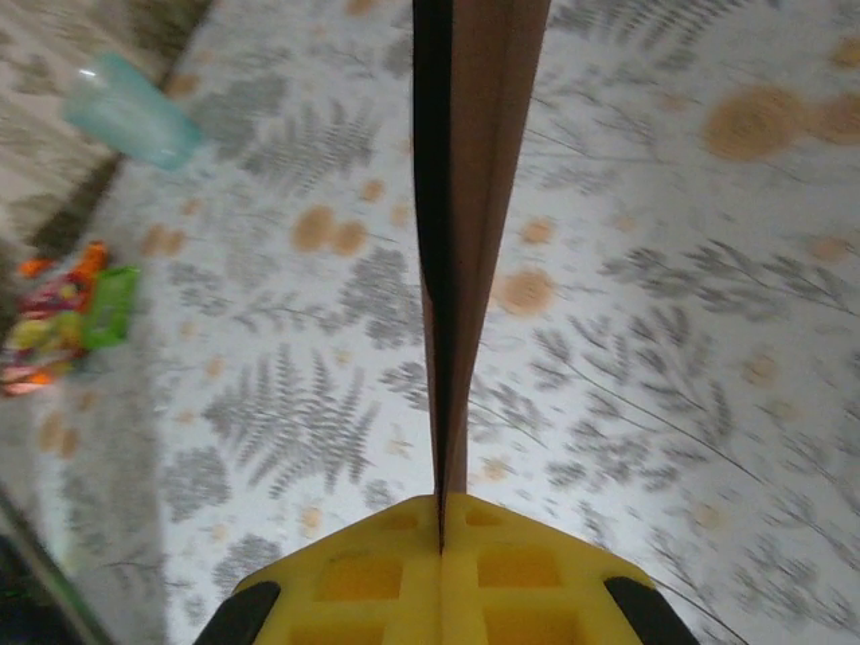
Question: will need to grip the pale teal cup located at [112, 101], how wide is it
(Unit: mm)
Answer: Approximately 70 mm.

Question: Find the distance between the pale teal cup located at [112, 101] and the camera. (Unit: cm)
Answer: About 46.7 cm from the camera.

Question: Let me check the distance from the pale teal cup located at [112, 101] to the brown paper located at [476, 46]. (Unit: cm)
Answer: I get 53.4 cm.

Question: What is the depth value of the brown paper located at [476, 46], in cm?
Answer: It's 5.5 cm away.

